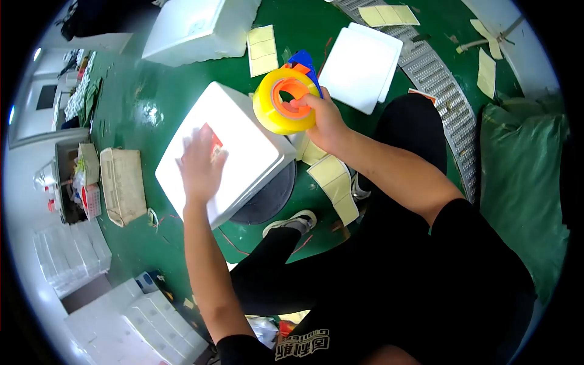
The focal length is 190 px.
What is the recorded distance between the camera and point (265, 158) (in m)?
0.371

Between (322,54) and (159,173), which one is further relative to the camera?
(322,54)

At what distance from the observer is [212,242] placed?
348mm

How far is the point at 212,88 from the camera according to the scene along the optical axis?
372 mm

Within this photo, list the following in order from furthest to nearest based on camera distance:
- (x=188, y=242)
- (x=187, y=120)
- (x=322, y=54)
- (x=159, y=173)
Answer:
(x=322, y=54) > (x=159, y=173) > (x=187, y=120) > (x=188, y=242)

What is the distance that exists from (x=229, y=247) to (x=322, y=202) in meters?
0.632

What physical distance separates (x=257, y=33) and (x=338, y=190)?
0.895 metres

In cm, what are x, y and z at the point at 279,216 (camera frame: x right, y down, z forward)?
(-5.1, 16.6, 91.1)

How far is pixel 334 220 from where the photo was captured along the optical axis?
2.677 feet

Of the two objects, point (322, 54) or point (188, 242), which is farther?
point (322, 54)

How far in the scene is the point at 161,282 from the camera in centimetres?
155.7

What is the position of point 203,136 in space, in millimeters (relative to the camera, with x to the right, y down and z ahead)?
(-195, -104, 384)

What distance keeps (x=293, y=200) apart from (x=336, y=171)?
0.240 m

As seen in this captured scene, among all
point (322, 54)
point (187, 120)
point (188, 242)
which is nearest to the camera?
point (188, 242)

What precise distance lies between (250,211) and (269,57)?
721 millimetres

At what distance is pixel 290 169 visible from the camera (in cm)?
55.8

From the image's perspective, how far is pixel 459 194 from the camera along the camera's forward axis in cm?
22.9

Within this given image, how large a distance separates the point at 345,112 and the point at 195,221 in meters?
0.666

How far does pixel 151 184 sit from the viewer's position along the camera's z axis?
1.160 meters

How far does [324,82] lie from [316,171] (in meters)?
0.381

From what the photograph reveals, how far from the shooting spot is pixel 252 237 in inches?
38.32

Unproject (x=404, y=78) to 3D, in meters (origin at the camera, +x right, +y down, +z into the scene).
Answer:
(0.507, -0.460, 0.615)
